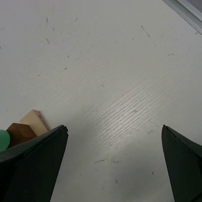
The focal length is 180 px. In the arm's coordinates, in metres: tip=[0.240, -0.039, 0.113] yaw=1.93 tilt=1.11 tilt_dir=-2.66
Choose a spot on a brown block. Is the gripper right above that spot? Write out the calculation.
Brown block: at (21, 132)
Where the gripper would land: (134, 137)
Offset right in the picture ≈ -0.148 m
Offset up in the picture ≈ 0.003 m
Picture right, in the arm's axes = (cos(yaw), sin(yaw)) = (cos(1.93), sin(1.93)) = (-0.352, 0.936)
Picture up, in the arm's axes = (-sin(yaw), cos(yaw)) = (-0.936, -0.352)
Move = offset right * picture right + offset up * picture up = -0.148 * (-0.352, 0.936) + 0.003 * (-0.936, -0.352) = (0.049, -0.140) m
Target = tip + move = (0.240, -0.039) + (0.049, -0.140) = (0.289, -0.179) m
Length of the move = sqrt(0.049^2 + (-0.140)^2) = 0.148 m
Lined up (within 0.02 m)? 0.148 >= 0.02, so no
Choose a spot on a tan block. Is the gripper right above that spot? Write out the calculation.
Tan block: at (35, 119)
Where the gripper would land: (134, 137)
Offset right in the picture ≈ -0.152 m
Offset up in the picture ≈ 0.026 m
Picture right, in the arm's axes = (cos(yaw), sin(yaw)) = (cos(1.93), sin(1.93)) = (-0.352, 0.936)
Picture up, in the arm's axes = (-sin(yaw), cos(yaw)) = (-0.936, -0.352)
Move = offset right * picture right + offset up * picture up = -0.152 * (-0.352, 0.936) + 0.026 * (-0.936, -0.352) = (0.029, -0.151) m
Target = tip + move = (0.240, -0.039) + (0.029, -0.151) = (0.269, -0.190) m
Length of the move = sqrt(0.029^2 + (-0.151)^2) = 0.154 m
Lined up (within 0.02 m)? 0.154 >= 0.02, so no
